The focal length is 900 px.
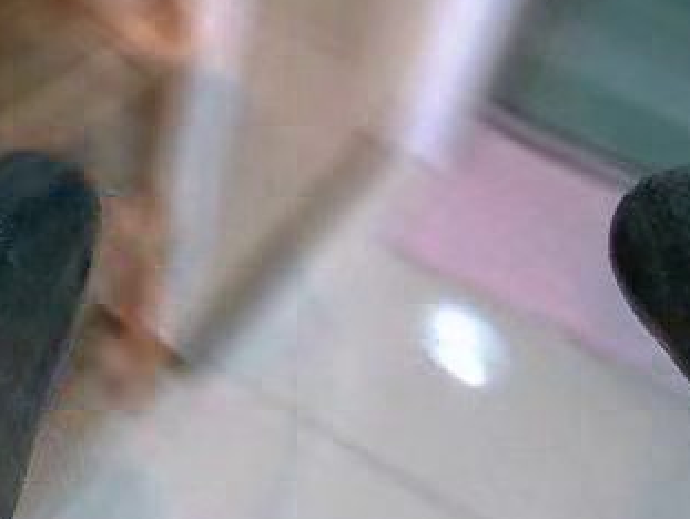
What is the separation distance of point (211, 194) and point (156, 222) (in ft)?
0.17

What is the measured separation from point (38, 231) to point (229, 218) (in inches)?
28.78

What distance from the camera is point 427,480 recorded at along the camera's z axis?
93.8 centimetres

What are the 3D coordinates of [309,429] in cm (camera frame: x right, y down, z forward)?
(-3.7, 17.0, 94.2)

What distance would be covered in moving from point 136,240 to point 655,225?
2.243 ft

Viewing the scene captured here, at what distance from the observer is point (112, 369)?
84.8 cm

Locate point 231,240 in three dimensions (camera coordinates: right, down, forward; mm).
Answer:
(-107, -19, 847)

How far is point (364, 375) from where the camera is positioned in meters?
1.00

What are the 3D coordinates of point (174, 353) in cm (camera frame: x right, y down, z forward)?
(-17.9, 9.7, 95.3)

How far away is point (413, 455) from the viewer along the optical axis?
3.123 feet

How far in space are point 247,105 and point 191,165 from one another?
6.5cm

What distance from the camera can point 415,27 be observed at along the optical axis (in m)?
1.02

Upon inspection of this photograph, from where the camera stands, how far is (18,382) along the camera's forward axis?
7.9cm

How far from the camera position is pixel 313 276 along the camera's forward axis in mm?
1071

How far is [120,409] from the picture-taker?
2.958 feet

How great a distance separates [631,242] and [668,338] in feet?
0.04

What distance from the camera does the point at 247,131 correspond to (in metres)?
0.74

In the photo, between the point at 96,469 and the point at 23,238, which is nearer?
the point at 23,238

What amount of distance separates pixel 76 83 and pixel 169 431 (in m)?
0.45
